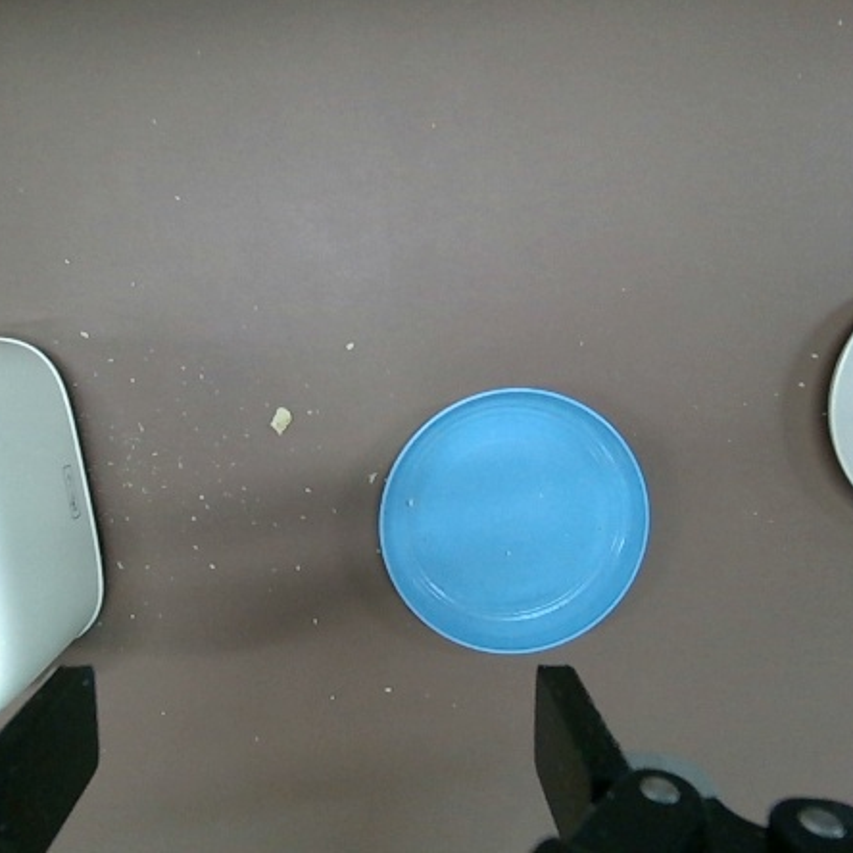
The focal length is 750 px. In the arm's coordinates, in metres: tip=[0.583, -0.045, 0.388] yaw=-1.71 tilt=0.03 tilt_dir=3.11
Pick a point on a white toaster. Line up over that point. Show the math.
White toaster: pixel (4, 487)
Going straight down, the gripper lands at: (351, 423)
Gap right in the image ≈ -0.197 m
Gap up in the image ≈ -0.013 m
Image right, in the arm's axes = (cos(yaw), sin(yaw)) = (cos(-1.71), sin(-1.71)) = (-0.139, -0.990)
Image up, in the arm's axes = (-sin(yaw), cos(yaw)) = (0.990, -0.139)
Move = gap right * image right + gap up * image up = -0.197 * (-0.139, -0.990) + (-0.013) * (0.990, -0.139) = (0.015, 0.197) m
New position = tip + move = (0.583, -0.045) + (0.015, 0.197) = (0.598, 0.152) m
Distance to move = sqrt(0.015^2 + 0.197^2) = 0.198 m
Lined up already (within 0.02 m)? 0.198 >= 0.02, so no
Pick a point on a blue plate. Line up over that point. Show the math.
Blue plate: pixel (513, 515)
Going straight down, the gripper lands at: (351, 423)
Gap right in the image ≈ 0.121 m
Gap up in the image ≈ -0.073 m
Image right, in the arm's axes = (cos(yaw), sin(yaw)) = (cos(-1.71), sin(-1.71)) = (-0.139, -0.990)
Image up, in the arm's axes = (-sin(yaw), cos(yaw)) = (0.990, -0.139)
Move = gap right * image right + gap up * image up = 0.121 * (-0.139, -0.990) + (-0.073) * (0.990, -0.139) = (-0.089, -0.110) m
New position = tip + move = (0.583, -0.045) + (-0.089, -0.110) = (0.494, -0.155) m
Distance to move = sqrt((-0.089)^2 + (-0.110)^2) = 0.141 m
Lined up already (within 0.02 m)? 0.141 >= 0.02, so no
